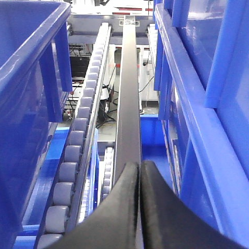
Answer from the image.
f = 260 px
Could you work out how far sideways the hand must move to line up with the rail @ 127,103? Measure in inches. 0.6 in to the left, roughly.
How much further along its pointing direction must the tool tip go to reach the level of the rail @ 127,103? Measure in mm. Looks like 379 mm.
